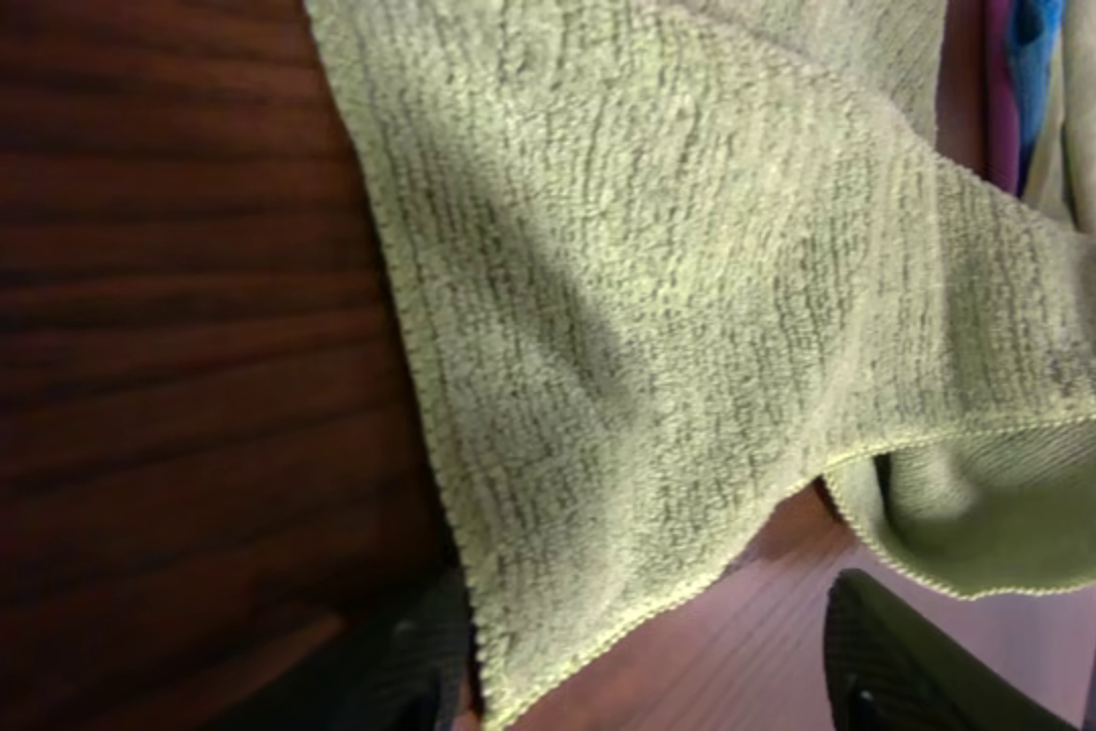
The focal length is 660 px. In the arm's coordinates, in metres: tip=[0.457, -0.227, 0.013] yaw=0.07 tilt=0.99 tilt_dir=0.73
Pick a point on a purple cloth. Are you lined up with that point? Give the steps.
Purple cloth: at (1003, 112)
Going straight down, the gripper lands at: (553, 583)
Error right in the picture ≈ 0.326 m
Error up in the picture ≈ 0.199 m
Picture right, in the arm's axes = (cos(yaw), sin(yaw)) = (cos(0.07), sin(0.07)) = (0.998, 0.070)
Picture up, in the arm's axes = (-sin(yaw), cos(yaw)) = (-0.070, 0.998)
Move = error right × picture right + error up × picture up = 0.326 × (0.998, 0.070) + 0.199 × (-0.070, 0.998) = (0.311, 0.221) m
Target = tip + move = (0.457, -0.227) + (0.311, 0.221) = (0.768, -0.006) m
Length of the move = √(0.311² + 0.221²) = 0.382 m
Lined up (within 0.02 m)? 0.382 ≥ 0.02, so no
